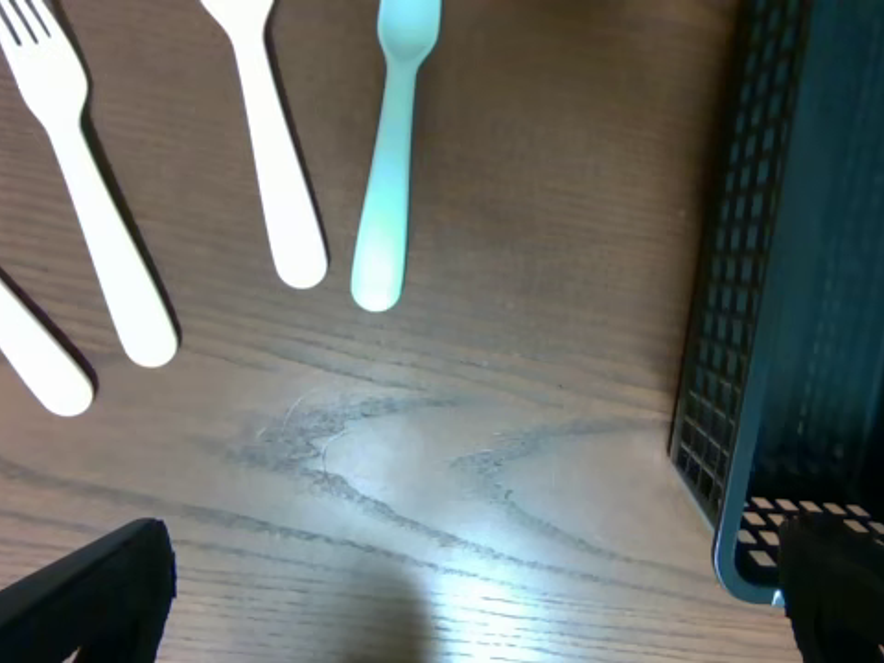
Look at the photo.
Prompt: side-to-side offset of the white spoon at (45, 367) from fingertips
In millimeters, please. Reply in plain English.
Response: The left/right gap between the gripper fingers and the white spoon at (45, 367) measures 196 mm to the left.

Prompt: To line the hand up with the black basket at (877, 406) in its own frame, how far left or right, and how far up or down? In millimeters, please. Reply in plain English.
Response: The alignment correction needed for the black basket at (877, 406) in the gripper's own frame is 189 mm to the right and 89 mm down.

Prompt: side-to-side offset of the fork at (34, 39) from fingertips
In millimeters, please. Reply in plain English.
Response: The left/right gap between the gripper fingers and the fork at (34, 39) measures 186 mm to the left.

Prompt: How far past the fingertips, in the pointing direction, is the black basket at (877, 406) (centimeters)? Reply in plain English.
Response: In the gripper's forward direction, the gap from the tips to the black basket at (877, 406) measures 17.6 cm.

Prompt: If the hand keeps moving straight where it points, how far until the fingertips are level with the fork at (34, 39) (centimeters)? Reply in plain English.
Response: Only counting the approach direction, the fork at (34, 39) is forward of the fingertip plane by 19.5 cm.

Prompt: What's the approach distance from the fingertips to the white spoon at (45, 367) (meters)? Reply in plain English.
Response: Looking down the gripper's axis, the fingertips are behind the white spoon at (45, 367) by 0.153 m.

